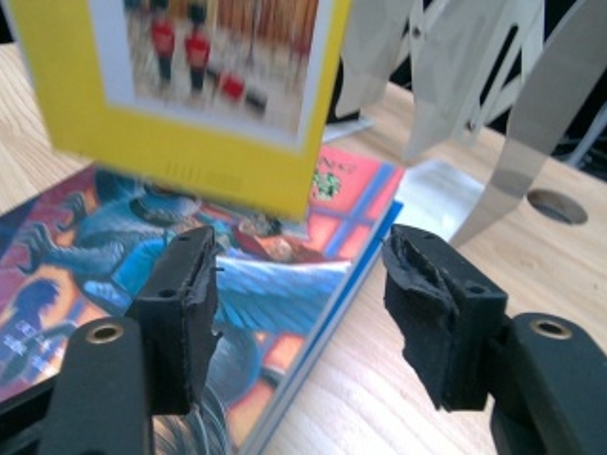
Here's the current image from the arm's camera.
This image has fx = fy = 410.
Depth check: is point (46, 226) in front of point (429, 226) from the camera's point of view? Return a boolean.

true

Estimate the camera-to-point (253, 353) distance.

~16.3 cm

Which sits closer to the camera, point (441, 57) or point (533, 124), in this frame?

point (533, 124)

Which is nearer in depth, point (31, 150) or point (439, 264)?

point (439, 264)

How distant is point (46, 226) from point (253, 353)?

~12.5 cm

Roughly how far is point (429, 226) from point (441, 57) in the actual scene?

~13.8 cm

